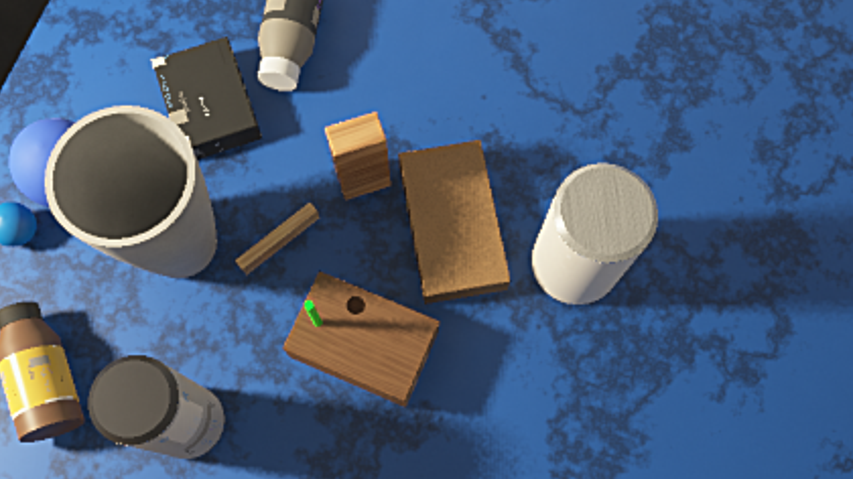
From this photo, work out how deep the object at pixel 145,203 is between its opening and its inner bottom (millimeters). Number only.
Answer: 139
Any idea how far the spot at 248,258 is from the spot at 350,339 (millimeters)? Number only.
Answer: 104
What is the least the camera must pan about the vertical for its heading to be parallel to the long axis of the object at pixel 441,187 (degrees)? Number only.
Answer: 11
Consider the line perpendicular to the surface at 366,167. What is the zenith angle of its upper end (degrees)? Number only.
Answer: 90
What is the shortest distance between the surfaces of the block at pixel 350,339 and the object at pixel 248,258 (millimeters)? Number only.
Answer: 44
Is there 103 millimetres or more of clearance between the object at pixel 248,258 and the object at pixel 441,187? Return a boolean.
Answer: false
